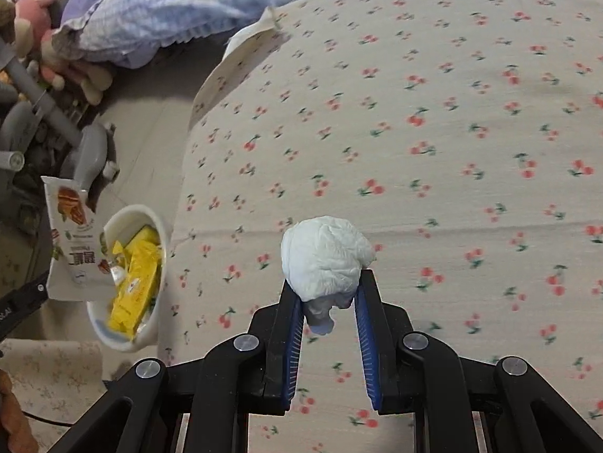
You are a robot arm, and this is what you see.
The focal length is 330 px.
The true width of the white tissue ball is 0.036 m.
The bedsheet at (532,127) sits 0.196 m from the camera.
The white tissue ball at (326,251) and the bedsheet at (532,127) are 0.179 m apart.
